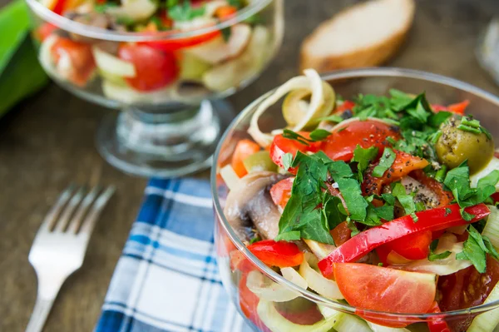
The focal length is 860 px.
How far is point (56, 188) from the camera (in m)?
0.44
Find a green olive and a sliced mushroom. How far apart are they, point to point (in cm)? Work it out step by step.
Green olive: at (463, 147), depth ≈ 30.4 cm
Sliced mushroom: at (254, 206), depth ≈ 30.8 cm
Difference across the image ≈ 7.7 cm
Depth difference = 30.8 - 30.4 = 0.4 cm
Straight-line distance = √(difference across the image² + depth difference²) = √(7.7² + 0.4²) = 7.7 cm
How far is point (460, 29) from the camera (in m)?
0.55
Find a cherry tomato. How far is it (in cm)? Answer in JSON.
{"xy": [385, 288], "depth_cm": 27.2}
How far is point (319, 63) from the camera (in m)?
0.51
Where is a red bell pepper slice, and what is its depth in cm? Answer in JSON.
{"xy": [398, 232], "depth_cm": 28.0}
